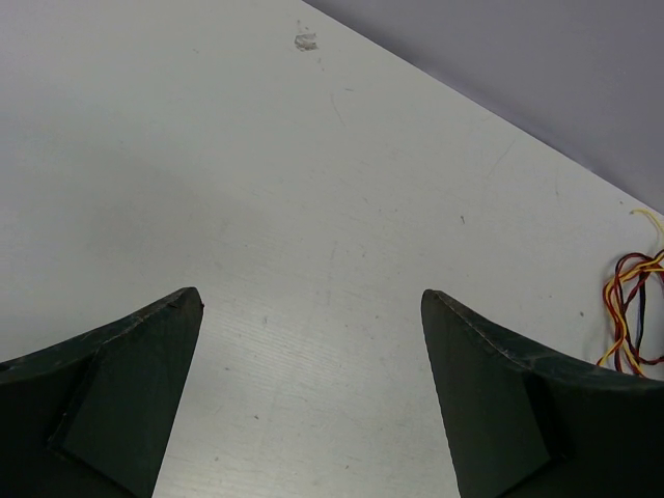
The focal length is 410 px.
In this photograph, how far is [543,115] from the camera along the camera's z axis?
53.3 centimetres

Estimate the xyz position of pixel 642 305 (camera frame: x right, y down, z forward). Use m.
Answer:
(0.444, 0.073, 0.561)

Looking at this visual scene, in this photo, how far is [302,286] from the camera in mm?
384

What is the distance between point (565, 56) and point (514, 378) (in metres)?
0.500

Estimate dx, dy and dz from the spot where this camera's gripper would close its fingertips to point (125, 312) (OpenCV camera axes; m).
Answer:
(-0.154, 0.031, 0.175)

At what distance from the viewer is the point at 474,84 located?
20.42 inches

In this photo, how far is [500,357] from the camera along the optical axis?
0.279ft

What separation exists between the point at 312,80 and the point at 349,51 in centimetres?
6.8

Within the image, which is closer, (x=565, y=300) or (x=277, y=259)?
(x=277, y=259)

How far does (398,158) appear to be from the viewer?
461 mm

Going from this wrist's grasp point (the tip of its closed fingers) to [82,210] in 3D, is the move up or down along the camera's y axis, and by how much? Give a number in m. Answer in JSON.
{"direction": "up", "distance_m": 0.052}

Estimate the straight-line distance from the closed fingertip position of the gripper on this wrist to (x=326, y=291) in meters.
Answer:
0.243

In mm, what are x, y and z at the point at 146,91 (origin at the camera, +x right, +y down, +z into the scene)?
(-163, -148, 372)

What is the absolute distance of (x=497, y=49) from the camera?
1.524ft

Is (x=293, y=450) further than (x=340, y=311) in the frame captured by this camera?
No

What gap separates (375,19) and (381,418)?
43.8 cm

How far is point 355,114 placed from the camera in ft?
1.485

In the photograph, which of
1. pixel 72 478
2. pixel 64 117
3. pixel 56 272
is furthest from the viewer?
pixel 64 117

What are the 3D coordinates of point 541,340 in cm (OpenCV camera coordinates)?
(25.6, 10.4, 47.8)

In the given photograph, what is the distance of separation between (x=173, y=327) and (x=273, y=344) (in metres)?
0.241

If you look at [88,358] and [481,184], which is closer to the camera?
[88,358]

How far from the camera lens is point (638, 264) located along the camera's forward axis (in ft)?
1.892

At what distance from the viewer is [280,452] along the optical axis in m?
0.343

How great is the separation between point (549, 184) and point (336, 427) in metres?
0.426

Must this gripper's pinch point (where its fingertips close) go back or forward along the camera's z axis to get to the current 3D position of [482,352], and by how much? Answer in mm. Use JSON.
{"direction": "back", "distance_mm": 57}

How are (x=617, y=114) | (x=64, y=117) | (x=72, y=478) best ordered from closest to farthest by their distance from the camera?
(x=72, y=478) < (x=64, y=117) < (x=617, y=114)

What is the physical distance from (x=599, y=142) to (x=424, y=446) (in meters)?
0.463
